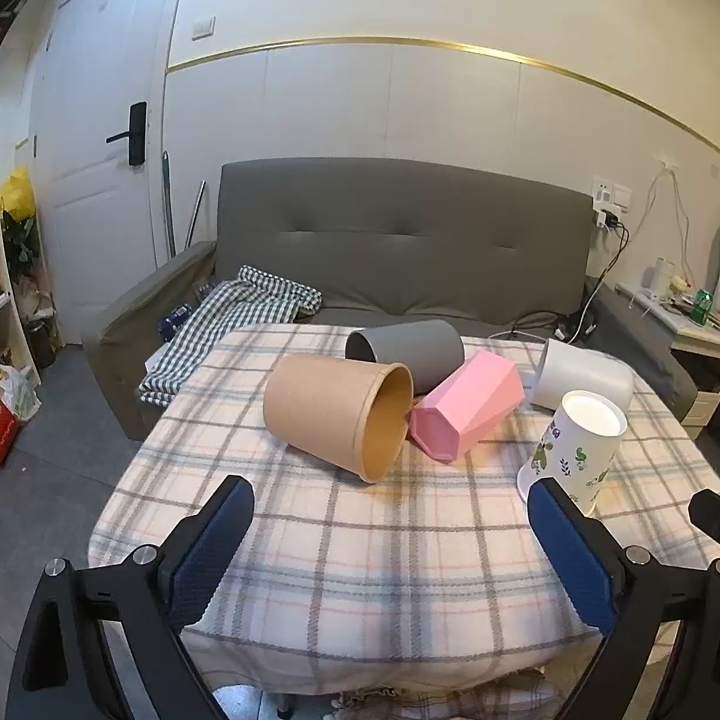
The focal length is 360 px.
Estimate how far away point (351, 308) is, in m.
1.031
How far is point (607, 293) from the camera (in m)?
0.937
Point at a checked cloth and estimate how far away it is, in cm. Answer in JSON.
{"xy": [414, 580], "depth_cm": 19.5}
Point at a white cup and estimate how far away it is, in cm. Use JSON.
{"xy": [576, 448], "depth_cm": 21.1}
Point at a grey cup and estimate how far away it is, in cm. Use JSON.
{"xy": [430, 348], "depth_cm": 32.7}
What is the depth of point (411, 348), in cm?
31.6
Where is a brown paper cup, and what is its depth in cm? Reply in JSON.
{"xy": [343, 411], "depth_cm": 22.1}
